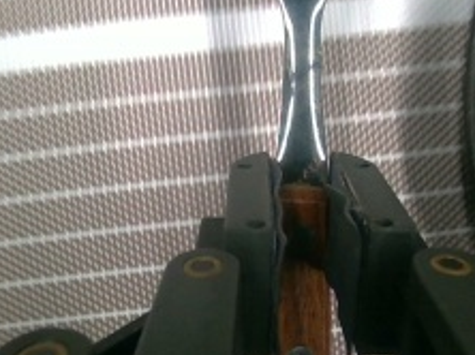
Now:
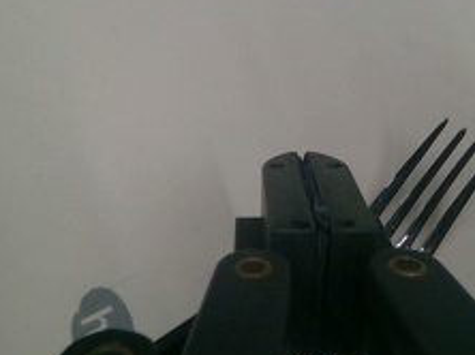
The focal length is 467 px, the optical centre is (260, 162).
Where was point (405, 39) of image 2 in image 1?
out of view
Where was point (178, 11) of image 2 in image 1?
out of view
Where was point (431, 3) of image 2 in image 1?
out of view
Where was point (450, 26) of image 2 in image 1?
out of view
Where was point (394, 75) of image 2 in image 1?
out of view
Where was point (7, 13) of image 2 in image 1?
out of view
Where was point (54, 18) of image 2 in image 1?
out of view
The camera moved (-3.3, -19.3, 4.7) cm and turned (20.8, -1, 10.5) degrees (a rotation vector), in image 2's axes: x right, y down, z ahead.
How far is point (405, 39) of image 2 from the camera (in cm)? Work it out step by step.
Match in image 1: out of view, so can't triangulate
Depth ≈ 16.8 cm
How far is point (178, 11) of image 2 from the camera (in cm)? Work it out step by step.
Match in image 1: out of view, so can't triangulate
Depth ≈ 17.3 cm
